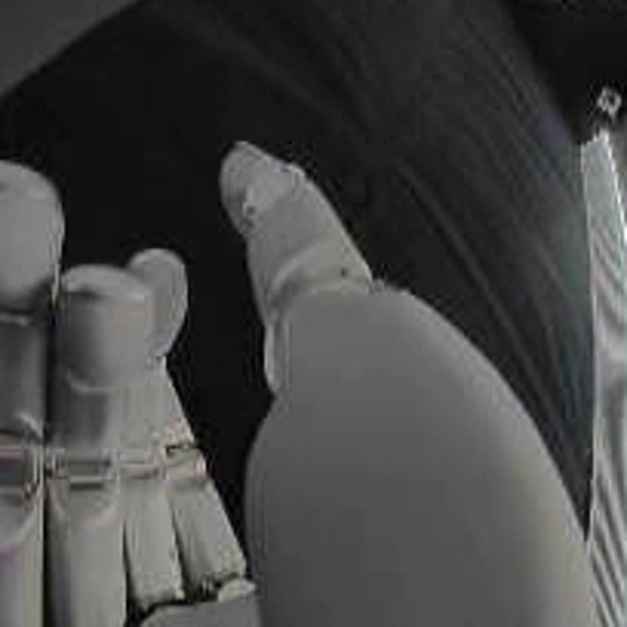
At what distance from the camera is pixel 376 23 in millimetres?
1291

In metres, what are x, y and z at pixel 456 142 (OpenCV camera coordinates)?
(0.511, -0.484, 1.409)

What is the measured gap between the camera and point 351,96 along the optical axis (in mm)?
1088

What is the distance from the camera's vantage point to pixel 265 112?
0.874 m

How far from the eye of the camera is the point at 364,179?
1.026 metres

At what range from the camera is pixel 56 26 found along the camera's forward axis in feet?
0.788

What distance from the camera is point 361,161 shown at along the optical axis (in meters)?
1.039

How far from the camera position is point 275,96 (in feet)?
2.965

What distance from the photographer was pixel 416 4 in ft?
5.061

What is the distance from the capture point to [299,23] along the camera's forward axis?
1.038 metres
